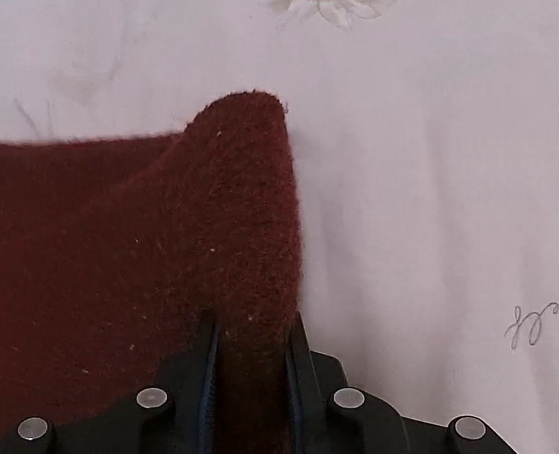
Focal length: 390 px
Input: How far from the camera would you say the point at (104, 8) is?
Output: 9.8 in.
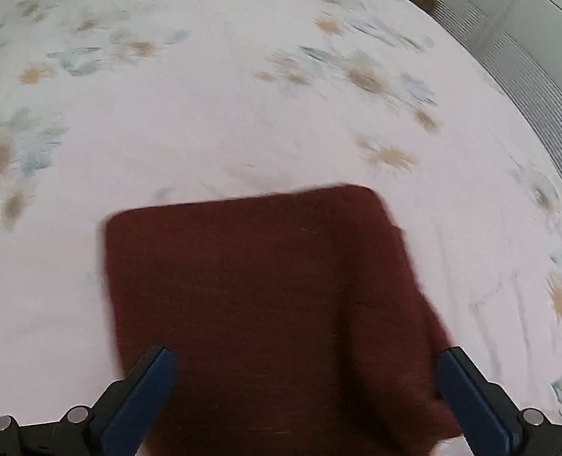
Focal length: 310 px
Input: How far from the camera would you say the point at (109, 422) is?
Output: 2.4 in.
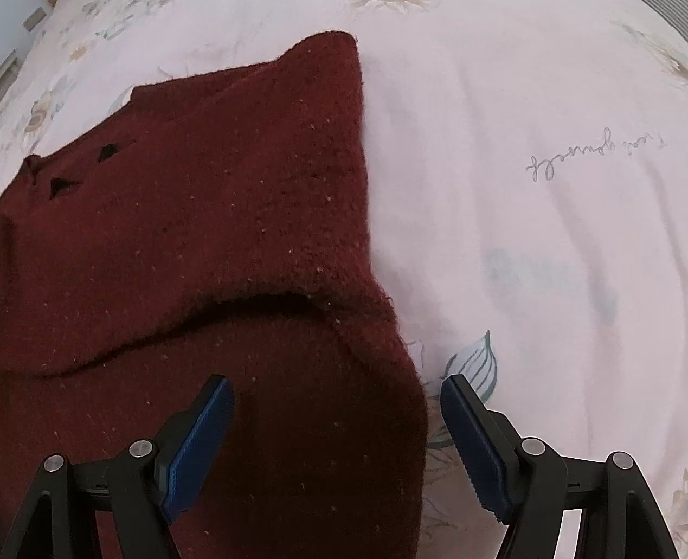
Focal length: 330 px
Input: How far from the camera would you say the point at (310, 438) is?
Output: 4.7 in.
